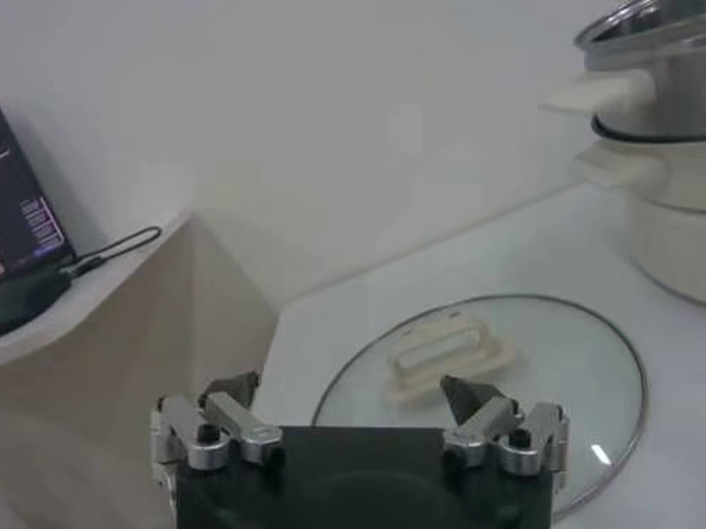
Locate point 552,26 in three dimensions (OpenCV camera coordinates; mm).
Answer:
(247, -294, 593)

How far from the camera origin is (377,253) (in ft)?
2.33

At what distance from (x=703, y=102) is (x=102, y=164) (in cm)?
68.7

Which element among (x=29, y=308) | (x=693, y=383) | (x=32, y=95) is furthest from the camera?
(x=32, y=95)

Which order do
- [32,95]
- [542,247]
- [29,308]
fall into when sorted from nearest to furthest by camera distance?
[29,308], [542,247], [32,95]

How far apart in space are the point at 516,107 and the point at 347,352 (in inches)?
15.33

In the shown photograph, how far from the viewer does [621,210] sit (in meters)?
0.56

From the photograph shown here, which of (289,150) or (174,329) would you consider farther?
(174,329)

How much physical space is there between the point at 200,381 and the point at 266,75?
508mm

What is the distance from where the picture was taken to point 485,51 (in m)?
0.60

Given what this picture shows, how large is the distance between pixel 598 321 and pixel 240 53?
520 millimetres

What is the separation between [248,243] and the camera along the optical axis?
0.71 metres

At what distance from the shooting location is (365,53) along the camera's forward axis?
0.61 m

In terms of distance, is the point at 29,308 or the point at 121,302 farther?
the point at 121,302

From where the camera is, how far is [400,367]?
1.307 feet

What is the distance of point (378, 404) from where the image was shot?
44.1 centimetres

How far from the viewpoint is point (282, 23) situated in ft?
1.95

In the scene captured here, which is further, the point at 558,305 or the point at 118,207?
the point at 118,207

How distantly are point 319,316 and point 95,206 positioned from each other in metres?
0.38

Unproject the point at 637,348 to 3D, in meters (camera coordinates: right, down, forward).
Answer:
(0.223, 0.066, 0.378)

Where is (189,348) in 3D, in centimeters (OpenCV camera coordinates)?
(-27.4, 14.0, 77.5)

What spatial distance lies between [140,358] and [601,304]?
2.256 ft

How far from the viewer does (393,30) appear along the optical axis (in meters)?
0.60
